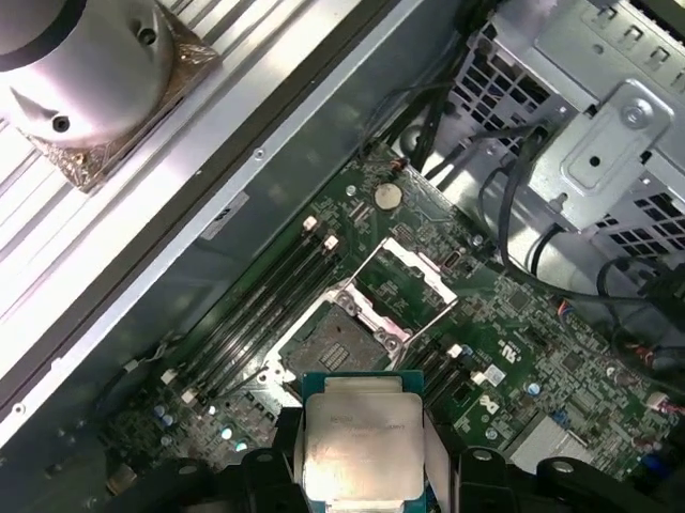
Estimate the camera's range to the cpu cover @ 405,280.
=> 31cm or so.
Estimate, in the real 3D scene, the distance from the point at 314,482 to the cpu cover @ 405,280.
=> ~19cm
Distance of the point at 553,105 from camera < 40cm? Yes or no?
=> yes
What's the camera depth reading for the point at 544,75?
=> Looks like 24cm.
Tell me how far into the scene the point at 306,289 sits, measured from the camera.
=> Close to 31cm.
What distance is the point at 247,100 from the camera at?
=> I'd say 35cm.
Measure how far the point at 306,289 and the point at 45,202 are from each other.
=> Looks like 23cm.
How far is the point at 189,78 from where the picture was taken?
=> Maybe 34cm.
